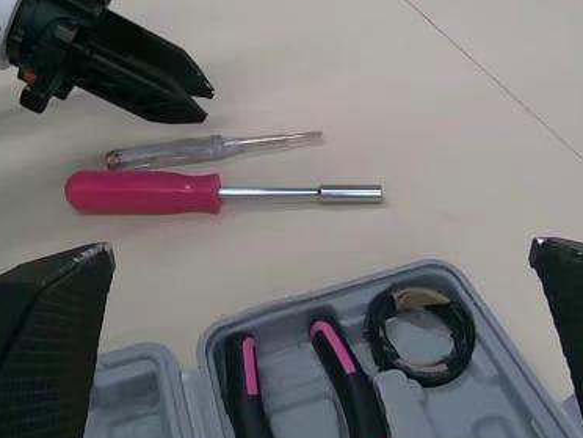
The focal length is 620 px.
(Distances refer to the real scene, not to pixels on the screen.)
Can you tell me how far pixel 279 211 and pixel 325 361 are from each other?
4.19 inches

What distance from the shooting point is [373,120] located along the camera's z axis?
399 mm

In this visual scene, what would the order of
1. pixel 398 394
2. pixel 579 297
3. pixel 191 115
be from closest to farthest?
1. pixel 579 297
2. pixel 398 394
3. pixel 191 115

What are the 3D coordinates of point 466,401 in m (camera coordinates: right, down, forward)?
(0.069, 0.072, 0.250)

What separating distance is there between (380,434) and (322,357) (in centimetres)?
4.1

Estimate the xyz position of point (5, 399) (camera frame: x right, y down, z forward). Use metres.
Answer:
(-0.029, 0.019, 0.063)

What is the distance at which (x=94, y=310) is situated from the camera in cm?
9.3

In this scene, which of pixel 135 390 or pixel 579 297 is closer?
pixel 579 297

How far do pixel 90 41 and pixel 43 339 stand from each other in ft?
0.89

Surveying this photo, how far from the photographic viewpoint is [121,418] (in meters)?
0.25

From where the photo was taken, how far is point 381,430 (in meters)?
0.23

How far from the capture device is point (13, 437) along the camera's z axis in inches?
2.53

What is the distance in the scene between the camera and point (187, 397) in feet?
0.82

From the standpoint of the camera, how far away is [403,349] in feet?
0.88

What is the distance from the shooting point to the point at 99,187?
33.7cm

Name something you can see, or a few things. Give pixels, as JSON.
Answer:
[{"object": "black ring-shaped roll", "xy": [419, 335]}]

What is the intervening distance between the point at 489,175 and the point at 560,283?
0.899 feet

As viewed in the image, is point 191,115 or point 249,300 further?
point 191,115
